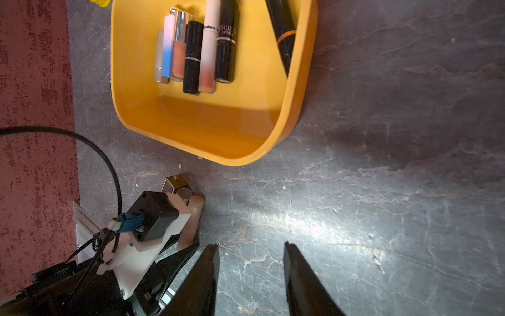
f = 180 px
| fingertip distance (the glossy orange storage box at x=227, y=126) | 0.149 m |
